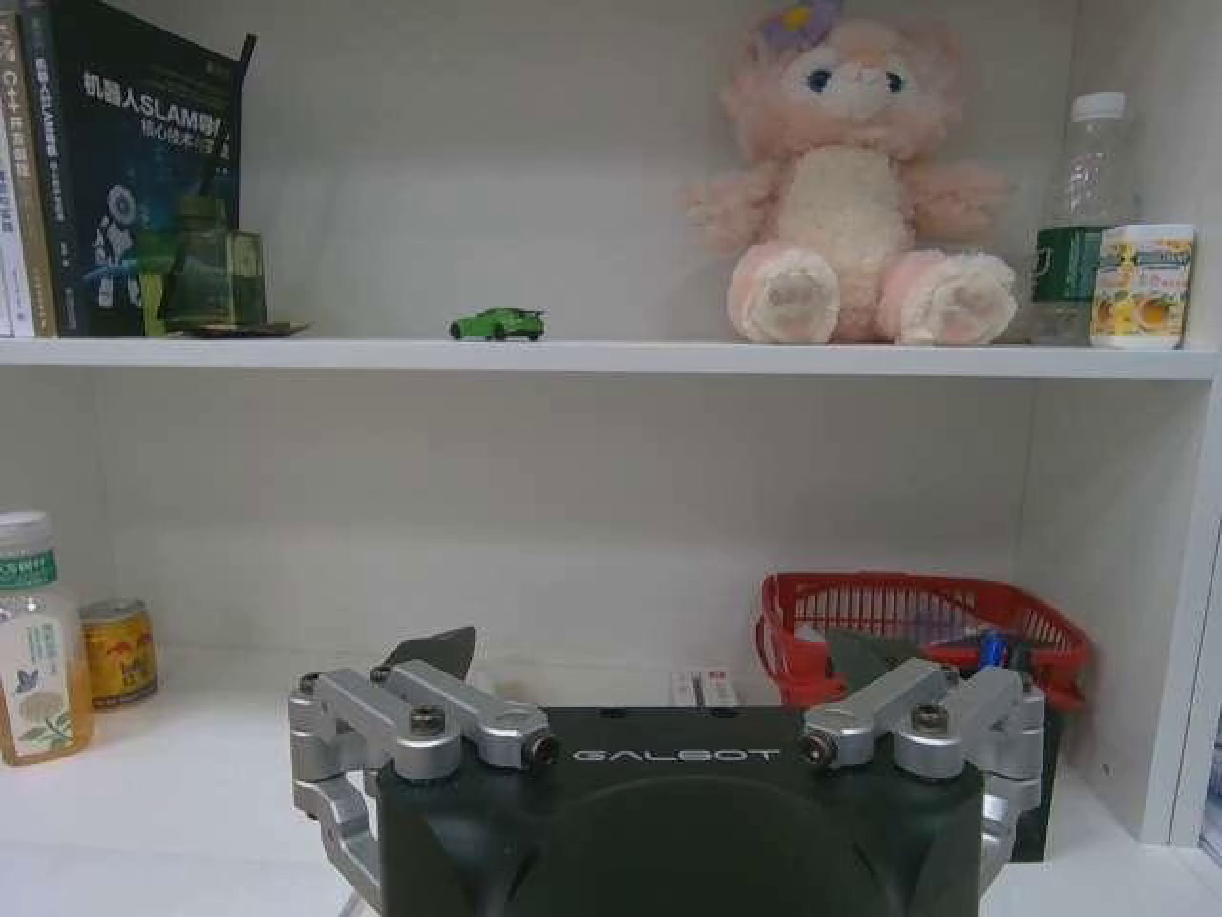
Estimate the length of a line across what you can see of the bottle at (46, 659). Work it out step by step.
Real span ≈ 20.0 cm
Endpoints: (46, 516), (46, 759)
Span in the image = 759 − 516 = 243 px
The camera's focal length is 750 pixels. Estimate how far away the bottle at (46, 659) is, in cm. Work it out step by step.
Distance = focal length × real span ÷ span in the image = 750 × 20.0 ÷ 243 = 61.7 cm
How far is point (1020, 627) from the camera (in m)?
0.694
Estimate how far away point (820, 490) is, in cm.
74.3
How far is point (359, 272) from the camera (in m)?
0.744
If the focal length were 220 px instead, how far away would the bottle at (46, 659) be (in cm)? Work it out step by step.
Distance = focal length × real span ÷ span in the image = 220 × 20.0 ÷ 243 = 18.1 cm
